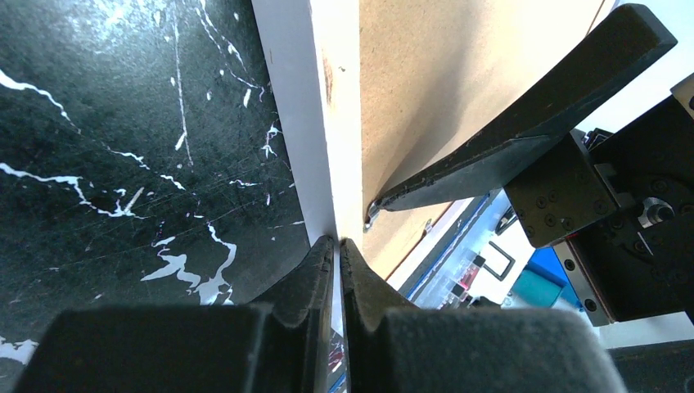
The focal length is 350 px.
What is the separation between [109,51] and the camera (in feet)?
0.216

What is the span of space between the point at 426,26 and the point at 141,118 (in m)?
0.102

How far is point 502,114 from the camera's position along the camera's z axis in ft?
0.493

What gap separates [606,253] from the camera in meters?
0.167

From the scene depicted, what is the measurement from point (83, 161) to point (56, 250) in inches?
0.86

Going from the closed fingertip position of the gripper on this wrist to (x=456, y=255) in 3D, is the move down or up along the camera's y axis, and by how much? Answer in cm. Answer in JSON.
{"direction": "down", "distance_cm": 7.6}

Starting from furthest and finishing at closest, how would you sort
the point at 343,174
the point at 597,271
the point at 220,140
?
the point at 597,271, the point at 343,174, the point at 220,140

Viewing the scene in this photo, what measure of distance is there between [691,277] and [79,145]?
7.55 inches

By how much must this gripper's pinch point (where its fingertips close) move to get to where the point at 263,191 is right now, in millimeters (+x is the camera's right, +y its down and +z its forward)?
(-24, -20, -27)

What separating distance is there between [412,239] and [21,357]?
0.219 metres

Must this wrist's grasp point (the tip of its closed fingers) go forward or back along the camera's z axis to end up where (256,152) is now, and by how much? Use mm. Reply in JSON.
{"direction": "back", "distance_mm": 39}

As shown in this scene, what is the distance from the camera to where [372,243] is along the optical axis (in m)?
0.204

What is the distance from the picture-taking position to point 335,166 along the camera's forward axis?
0.111m

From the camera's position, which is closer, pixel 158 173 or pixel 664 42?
pixel 158 173

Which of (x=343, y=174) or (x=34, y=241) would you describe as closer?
(x=34, y=241)

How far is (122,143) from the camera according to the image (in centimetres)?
7.7

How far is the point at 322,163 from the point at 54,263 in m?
0.071

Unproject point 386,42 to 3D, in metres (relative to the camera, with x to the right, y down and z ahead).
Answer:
(0.015, -0.052, 0.115)

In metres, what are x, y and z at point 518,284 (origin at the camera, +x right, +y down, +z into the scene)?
(1.292, 0.613, 2.550)

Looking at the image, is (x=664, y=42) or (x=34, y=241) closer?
(x=34, y=241)

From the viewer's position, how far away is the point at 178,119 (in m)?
0.084

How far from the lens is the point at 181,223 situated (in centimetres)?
10.1

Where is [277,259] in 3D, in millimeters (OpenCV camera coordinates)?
(-27, 26, 154)

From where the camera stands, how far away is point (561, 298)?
2.530m

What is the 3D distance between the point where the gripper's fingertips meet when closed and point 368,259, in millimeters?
68

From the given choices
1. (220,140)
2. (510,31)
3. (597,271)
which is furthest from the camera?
(510,31)

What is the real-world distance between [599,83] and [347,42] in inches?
3.96
